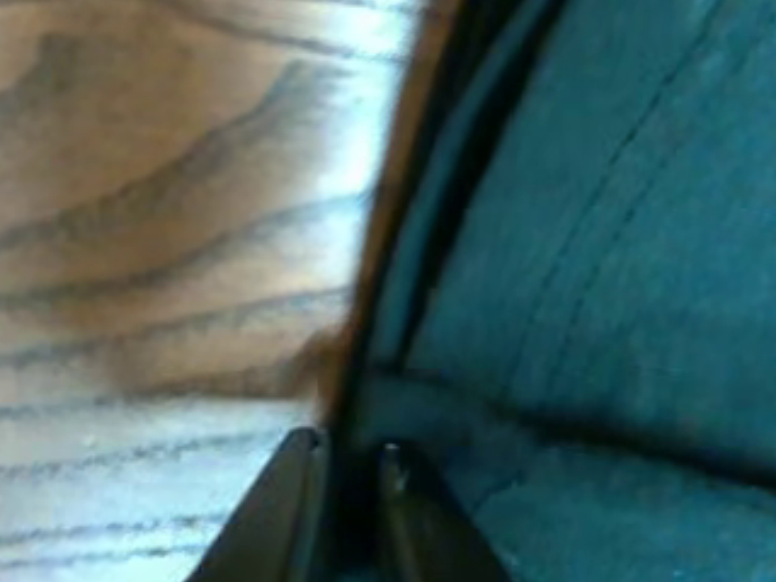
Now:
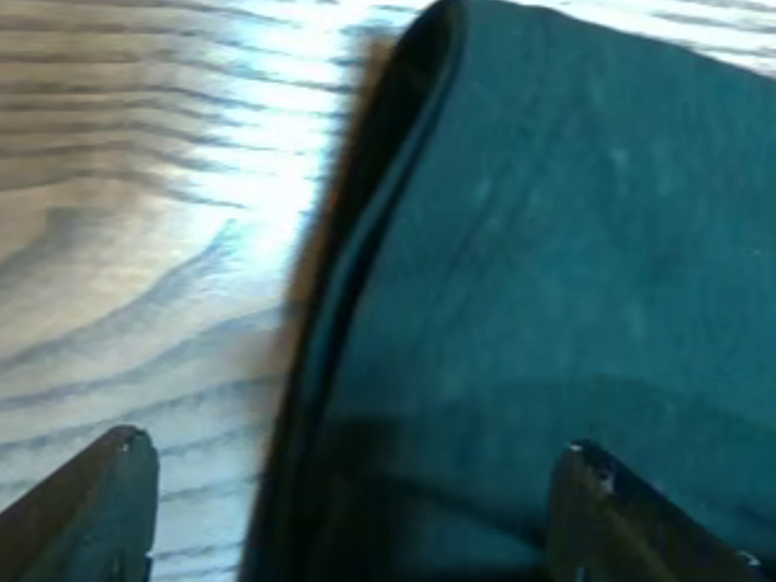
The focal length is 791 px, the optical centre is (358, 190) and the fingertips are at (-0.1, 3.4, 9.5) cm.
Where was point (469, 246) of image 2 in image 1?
[661, 104]
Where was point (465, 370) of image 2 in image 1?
[620, 300]
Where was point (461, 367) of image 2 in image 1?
[616, 296]
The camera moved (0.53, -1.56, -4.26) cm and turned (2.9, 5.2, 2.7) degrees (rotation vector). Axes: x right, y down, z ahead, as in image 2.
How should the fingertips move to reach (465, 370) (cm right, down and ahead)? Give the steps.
In image 1: (620, 300)
Lens distortion: small
With the camera's turn undone = (620, 300) rotated by (-2.9, -5.2, -2.7) degrees = (550, 327)
Shift in x = 550 - 465 = 85 px
Pixels from centre = 550 - 358 = 192 px
Depth = (focal length × move right - pixels from centre × move ahead) / shift = (791 × 0.53 - 192 × (-4.26)) / 85 = (419.23 - (-817.92)) / 85 = 1237.15 / 85 = 14.6 cm
Right of the camera = (x - centre x) × depth / focal length = (465 - 358) × 14.6 / 791 = 2.0 cm
Down from the camera = (y - centre y) × depth / focal length = (370 - 190) × 14.6 / 791 = 3.3 cm
From the fingertips = (right, down, depth) - fingertips = (2.0, 3.3, 14.6) - (-0.1, 3.4, 9.5) = (2.1, -0.1, 5.1) cm
Between the fingers? no
